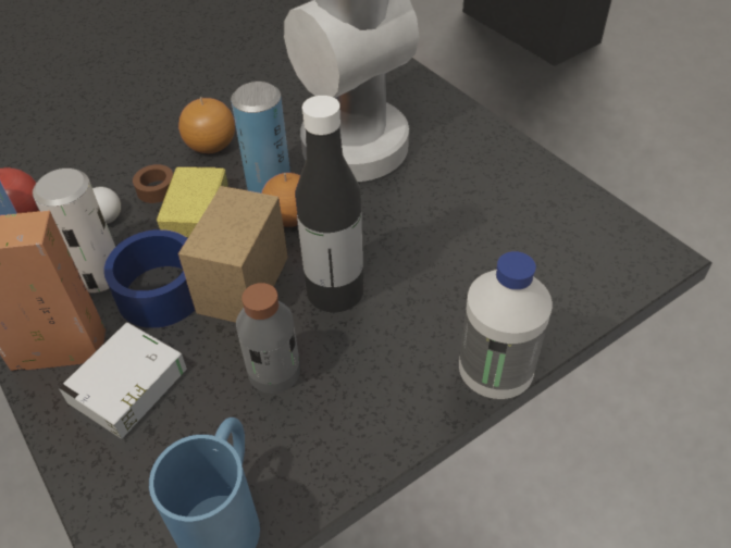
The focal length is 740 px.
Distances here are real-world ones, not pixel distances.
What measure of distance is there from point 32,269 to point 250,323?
0.620 feet

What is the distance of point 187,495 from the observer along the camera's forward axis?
1.934 ft

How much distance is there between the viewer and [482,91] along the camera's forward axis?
8.074 ft

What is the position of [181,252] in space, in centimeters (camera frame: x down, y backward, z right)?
(-2.0, -68.4, -17.3)

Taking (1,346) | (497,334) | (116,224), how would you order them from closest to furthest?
(497,334)
(1,346)
(116,224)

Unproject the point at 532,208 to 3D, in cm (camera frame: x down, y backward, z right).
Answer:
(-7.5, -84.5, 18.9)

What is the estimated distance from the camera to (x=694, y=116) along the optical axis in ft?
7.689

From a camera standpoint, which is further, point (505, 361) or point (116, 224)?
point (116, 224)

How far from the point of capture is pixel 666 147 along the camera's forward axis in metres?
2.249

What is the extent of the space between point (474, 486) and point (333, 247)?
101.1cm

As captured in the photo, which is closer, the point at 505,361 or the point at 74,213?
the point at 505,361

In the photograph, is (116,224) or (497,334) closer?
(497,334)

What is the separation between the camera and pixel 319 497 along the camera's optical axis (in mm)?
618

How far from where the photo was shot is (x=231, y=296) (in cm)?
71.0

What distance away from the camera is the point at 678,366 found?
172.7 centimetres

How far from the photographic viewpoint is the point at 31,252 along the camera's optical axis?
593 mm

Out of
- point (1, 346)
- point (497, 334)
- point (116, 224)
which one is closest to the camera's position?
point (497, 334)

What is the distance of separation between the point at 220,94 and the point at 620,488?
112.6 centimetres

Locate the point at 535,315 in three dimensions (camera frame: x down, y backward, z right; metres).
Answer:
(0.034, -0.606, 0.138)

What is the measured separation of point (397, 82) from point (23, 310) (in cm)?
59.2

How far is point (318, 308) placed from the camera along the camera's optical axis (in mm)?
753

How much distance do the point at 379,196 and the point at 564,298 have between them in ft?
0.800

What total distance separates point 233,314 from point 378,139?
0.289 metres
